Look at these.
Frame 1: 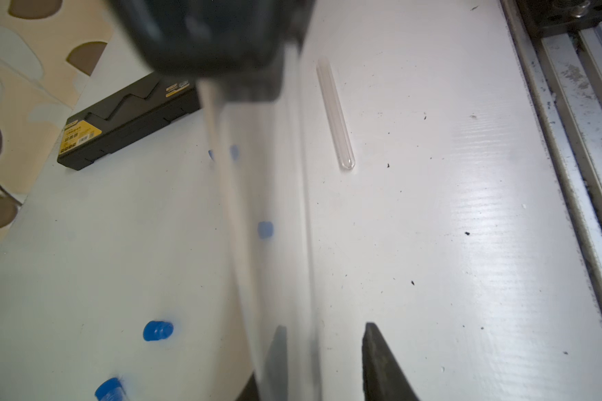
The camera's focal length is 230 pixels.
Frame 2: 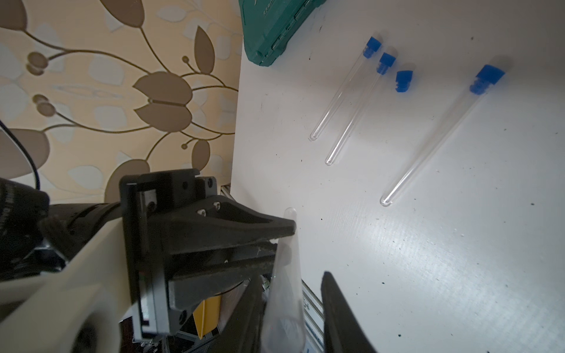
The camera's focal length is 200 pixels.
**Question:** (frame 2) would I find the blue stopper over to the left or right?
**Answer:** right

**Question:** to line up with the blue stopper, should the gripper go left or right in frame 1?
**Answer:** left

